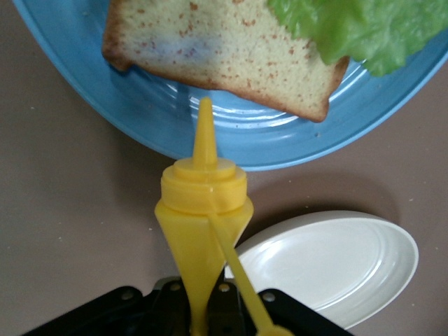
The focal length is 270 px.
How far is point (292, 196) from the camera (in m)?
0.207
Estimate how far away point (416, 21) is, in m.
0.119
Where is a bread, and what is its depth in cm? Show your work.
Position in the image: (224, 49)
Edge pixels: (108, 13), (343, 74)
Size in pixels = √((343 − 108)² + (74 − 13)²) = 243 px
True size ≈ 11.2 cm
Depth = focal length × true size ÷ size in pixels = 270 × 11.2 ÷ 243 = 12.4 cm
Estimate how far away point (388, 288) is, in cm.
27.3
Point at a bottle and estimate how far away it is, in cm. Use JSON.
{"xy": [203, 210], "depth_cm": 11.4}
